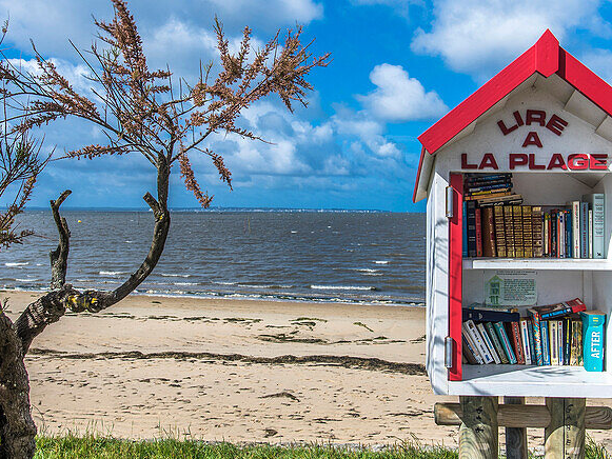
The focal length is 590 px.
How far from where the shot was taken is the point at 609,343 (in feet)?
11.6

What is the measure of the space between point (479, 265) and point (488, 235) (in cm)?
30

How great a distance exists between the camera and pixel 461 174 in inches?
139

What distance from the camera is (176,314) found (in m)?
19.0

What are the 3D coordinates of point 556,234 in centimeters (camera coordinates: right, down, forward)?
(155, 3, 361)

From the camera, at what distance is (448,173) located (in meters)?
3.49

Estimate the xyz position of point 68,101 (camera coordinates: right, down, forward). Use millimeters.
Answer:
(-1137, -616, 2878)

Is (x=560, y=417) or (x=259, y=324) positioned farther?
(x=259, y=324)

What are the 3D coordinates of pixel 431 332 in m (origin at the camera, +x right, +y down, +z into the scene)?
(0.77, 0.63, 3.59)

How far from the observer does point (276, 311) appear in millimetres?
19919

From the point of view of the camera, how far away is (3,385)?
339 centimetres

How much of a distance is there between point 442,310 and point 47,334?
1404cm

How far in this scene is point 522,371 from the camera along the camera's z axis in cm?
361

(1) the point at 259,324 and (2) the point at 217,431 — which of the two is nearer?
(2) the point at 217,431

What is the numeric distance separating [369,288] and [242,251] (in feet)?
75.4

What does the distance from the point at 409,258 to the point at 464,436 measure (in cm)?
3651

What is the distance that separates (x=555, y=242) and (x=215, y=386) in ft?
25.6

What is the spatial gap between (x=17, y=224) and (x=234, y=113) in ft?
4.33

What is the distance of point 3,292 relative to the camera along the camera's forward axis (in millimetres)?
24149

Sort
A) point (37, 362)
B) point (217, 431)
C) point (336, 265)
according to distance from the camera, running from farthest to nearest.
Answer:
point (336, 265) → point (37, 362) → point (217, 431)

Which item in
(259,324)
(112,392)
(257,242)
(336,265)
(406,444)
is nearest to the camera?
(406,444)

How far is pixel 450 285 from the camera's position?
3.43 m

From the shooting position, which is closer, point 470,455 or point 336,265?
point 470,455
